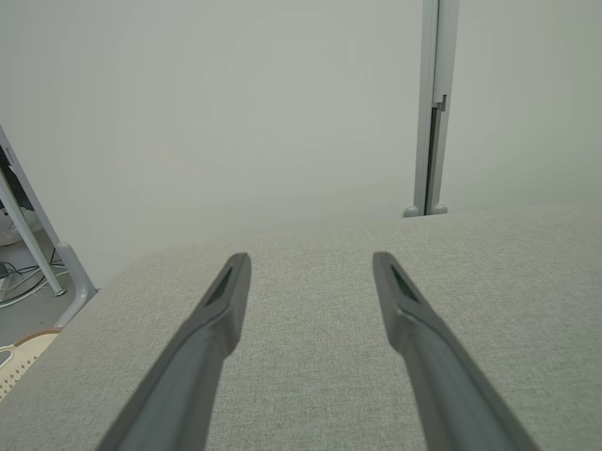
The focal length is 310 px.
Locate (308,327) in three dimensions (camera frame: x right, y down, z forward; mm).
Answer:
(8, 94, 279)

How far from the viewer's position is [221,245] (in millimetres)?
475

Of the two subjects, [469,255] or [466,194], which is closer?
[469,255]

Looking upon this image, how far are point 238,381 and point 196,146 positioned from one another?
2.081 ft

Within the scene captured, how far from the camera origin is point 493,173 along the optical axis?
74.5 cm

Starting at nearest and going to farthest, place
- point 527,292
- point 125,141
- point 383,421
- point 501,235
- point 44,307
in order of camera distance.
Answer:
1. point 383,421
2. point 527,292
3. point 501,235
4. point 125,141
5. point 44,307

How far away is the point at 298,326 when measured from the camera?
28.2 centimetres

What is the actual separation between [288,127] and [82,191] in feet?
1.839

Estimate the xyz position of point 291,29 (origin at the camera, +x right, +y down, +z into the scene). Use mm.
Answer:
(-19, -408, 645)

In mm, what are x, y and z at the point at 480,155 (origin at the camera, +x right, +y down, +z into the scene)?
(444, -175, 728)

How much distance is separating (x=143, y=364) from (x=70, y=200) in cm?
74.2

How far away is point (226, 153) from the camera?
0.758 m

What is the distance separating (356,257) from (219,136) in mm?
513

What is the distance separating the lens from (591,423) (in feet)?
0.557

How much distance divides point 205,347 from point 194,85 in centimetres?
74.2

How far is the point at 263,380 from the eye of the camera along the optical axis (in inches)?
9.33

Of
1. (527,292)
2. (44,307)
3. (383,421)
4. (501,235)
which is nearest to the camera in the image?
(383,421)

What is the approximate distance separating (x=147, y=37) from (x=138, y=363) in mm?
668

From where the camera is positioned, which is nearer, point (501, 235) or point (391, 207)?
point (501, 235)

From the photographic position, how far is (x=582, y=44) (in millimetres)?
611

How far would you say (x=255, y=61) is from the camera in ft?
2.207

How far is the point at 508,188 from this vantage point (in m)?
0.759
